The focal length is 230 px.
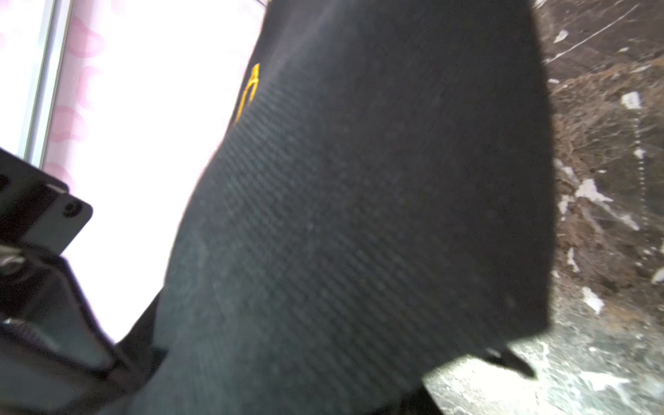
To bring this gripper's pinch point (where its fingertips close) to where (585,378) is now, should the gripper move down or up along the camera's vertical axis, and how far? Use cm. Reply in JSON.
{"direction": "down", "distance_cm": 5.2}

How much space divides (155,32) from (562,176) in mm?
772

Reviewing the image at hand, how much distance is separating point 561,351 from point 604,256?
0.216ft

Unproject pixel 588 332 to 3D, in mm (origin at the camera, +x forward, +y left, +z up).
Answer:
(151, -168, -75)

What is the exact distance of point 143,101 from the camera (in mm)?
539

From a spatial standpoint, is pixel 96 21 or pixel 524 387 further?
pixel 96 21

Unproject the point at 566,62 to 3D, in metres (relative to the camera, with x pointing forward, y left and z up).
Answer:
(0.176, -0.180, 0.103)

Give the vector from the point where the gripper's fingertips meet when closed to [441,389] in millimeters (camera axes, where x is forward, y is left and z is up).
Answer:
(116, -101, -103)

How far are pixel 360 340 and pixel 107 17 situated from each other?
29.88 inches

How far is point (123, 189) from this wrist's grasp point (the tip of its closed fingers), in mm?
653

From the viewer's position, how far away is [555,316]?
163mm

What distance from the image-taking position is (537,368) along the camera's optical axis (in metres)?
0.166

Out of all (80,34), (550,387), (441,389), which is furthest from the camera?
(80,34)

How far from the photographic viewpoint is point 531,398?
16.7 centimetres

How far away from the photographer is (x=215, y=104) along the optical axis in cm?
63.3

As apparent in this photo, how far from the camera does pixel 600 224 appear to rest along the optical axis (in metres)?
0.153

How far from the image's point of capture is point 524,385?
0.558 ft

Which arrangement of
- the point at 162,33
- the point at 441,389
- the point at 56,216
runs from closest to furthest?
the point at 56,216 → the point at 441,389 → the point at 162,33

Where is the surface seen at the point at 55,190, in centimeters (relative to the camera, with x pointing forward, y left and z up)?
(9.9, 11.8, 0.7)

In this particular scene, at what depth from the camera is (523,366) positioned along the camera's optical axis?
0.172m

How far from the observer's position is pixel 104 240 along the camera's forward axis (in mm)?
522

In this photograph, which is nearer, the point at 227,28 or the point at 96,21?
the point at 96,21

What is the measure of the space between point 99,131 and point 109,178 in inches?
3.70

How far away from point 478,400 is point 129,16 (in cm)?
84.1

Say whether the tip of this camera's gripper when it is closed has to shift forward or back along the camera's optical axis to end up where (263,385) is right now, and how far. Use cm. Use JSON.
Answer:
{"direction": "back", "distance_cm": 4.1}

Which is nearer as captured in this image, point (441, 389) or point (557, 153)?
point (557, 153)

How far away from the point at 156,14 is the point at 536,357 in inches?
33.13
